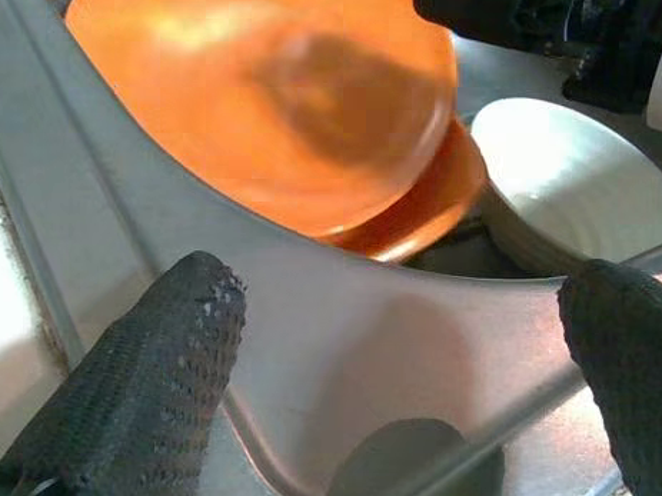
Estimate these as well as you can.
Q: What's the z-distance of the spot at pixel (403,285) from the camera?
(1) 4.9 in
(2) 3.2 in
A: (1)
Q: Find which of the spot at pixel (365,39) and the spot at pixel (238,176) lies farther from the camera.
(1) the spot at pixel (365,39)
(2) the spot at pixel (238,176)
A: (1)
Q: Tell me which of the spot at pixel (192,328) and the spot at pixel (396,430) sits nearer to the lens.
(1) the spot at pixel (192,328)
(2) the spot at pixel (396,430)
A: (1)
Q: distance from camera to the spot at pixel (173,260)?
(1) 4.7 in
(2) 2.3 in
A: (1)
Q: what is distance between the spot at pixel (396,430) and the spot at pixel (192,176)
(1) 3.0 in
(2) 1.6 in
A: (1)
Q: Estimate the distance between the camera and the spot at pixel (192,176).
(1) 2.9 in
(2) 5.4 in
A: (2)
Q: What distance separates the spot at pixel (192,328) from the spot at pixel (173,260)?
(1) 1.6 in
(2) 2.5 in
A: (1)
